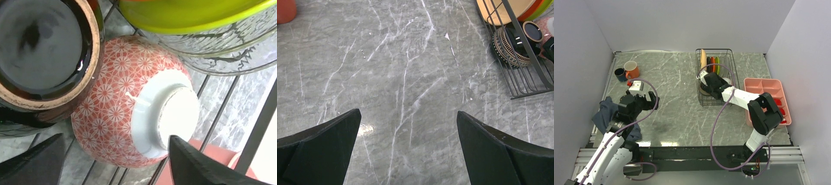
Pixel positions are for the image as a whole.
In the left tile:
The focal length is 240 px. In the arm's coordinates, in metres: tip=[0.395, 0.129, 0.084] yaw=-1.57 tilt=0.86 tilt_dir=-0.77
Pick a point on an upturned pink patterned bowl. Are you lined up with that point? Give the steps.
Upturned pink patterned bowl: at (107, 96)
Where the gripper would land if lowered vertically: (91, 127)
Gap right in the picture ≈ 0.009 m
Gap up in the picture ≈ 0.023 m
Picture right, in the arm's axes = (cos(yaw), sin(yaw)) = (cos(-1.57), sin(-1.57)) = (0.001, -1.000)
Picture up, in the arm's axes = (-sin(yaw), cos(yaw)) = (1.000, 0.001)
Move = gap right × picture right + gap up × picture up = 0.009 × (0.001, -1.000) + 0.023 × (1.000, 0.001) = (0.023, -0.009) m
Target = tip + move = (0.395, 0.129) + (0.023, -0.009) = (0.418, 0.120) m
Distance to move = √(0.023² + (-0.009)²) = 0.025 m
Lined up (within 0.02 m)? 0.025 ≥ 0.02, so no
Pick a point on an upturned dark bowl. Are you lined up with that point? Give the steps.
Upturned dark bowl: at (34, 38)
Where the gripper would land if lowered vertically: (91, 127)
Gap right in the picture ≈ -0.048 m
Gap up in the picture ≈ 0.061 m
Picture right, in the arm's axes = (cos(yaw), sin(yaw)) = (cos(-1.57), sin(-1.57)) = (0.001, -1.000)
Picture up, in the arm's axes = (-sin(yaw), cos(yaw)) = (1.000, 0.001)
Move = gap right × picture right + gap up × picture up = -0.048 × (0.001, -1.000) + 0.061 × (1.000, 0.001) = (0.061, 0.048) m
Target = tip + move = (0.395, 0.129) + (0.061, 0.048) = (0.456, 0.177) m
Distance to move = √(0.061² + 0.048²) = 0.078 m
Lined up (within 0.02 m)? 0.078 ≥ 0.02, so no
